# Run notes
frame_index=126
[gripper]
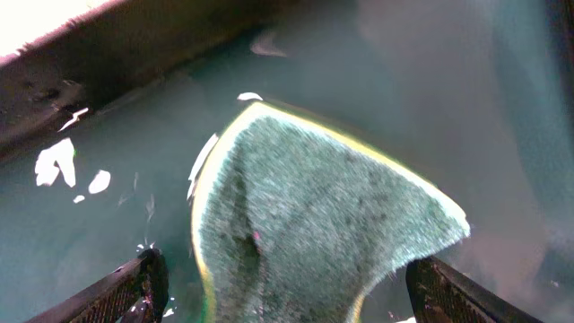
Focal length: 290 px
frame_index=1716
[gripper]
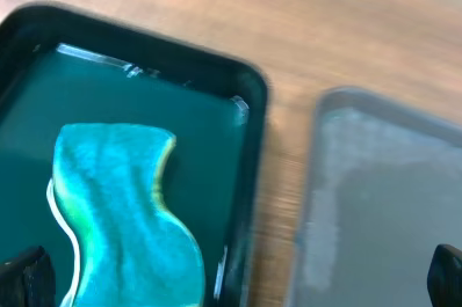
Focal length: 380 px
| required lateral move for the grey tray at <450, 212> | right |
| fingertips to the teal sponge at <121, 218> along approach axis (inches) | 4 |
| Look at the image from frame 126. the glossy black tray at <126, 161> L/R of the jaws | left |
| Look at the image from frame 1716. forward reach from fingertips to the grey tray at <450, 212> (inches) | 7 |
